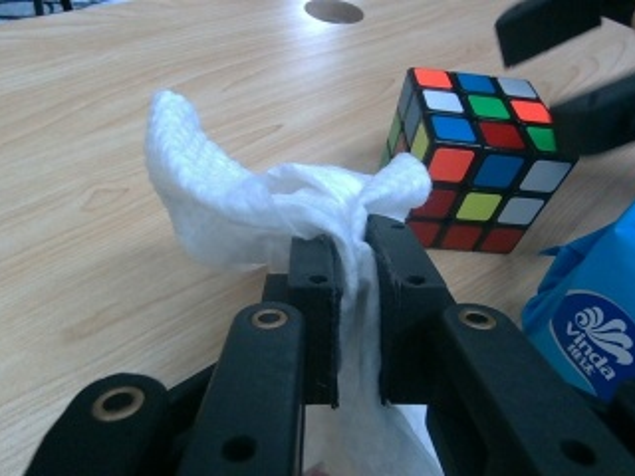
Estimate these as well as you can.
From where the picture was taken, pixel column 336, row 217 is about 9.9 cm away.
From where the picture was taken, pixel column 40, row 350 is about 14.2 cm away.
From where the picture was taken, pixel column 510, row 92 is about 17.9 cm away.
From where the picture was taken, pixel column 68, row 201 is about 18.6 cm away.
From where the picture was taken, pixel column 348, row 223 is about 10.0 cm away.
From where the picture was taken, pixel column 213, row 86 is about 26.1 cm away.
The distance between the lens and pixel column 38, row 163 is 19.9 cm.
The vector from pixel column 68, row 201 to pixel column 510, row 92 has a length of 19.5 cm.
